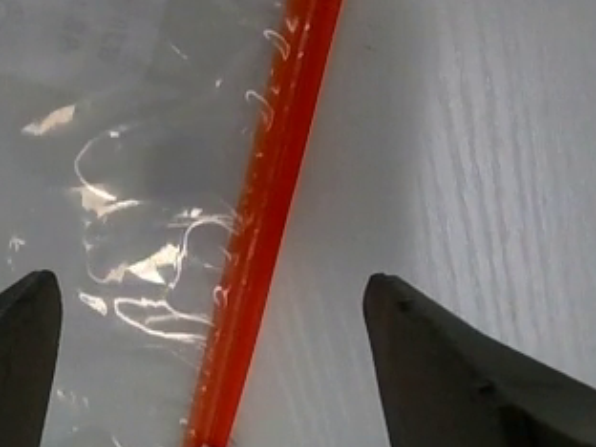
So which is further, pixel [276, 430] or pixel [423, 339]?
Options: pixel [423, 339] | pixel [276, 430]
pixel [276, 430]

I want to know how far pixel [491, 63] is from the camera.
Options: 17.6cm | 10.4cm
17.6cm

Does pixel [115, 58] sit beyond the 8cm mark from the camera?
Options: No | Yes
Yes

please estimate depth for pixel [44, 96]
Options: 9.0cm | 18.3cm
18.3cm

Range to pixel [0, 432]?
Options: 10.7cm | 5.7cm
10.7cm

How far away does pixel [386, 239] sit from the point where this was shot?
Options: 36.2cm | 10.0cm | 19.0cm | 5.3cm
19.0cm

